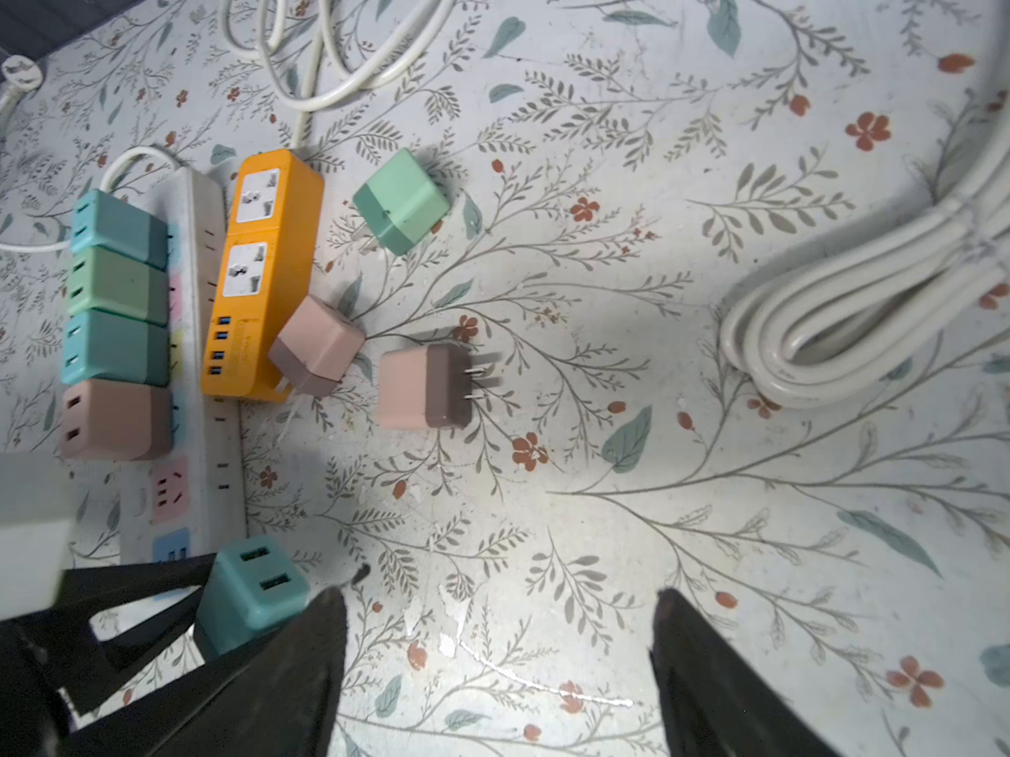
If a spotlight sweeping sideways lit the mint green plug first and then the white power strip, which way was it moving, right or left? Left.
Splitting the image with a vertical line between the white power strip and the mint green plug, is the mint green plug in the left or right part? Right.
